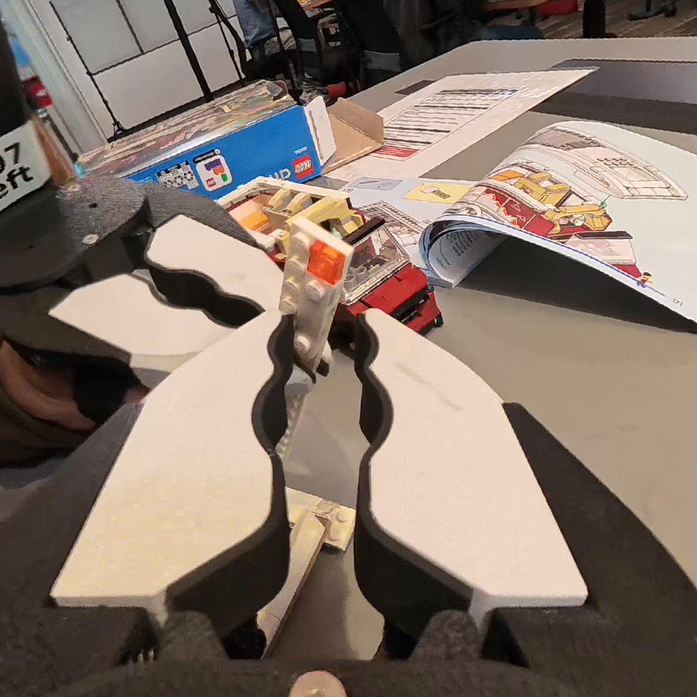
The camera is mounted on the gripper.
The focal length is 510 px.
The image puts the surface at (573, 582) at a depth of 6.6 cm.
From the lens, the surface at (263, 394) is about 9.7 cm away.
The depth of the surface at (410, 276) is 27.9 cm.
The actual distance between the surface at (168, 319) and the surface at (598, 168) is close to 25.9 cm.
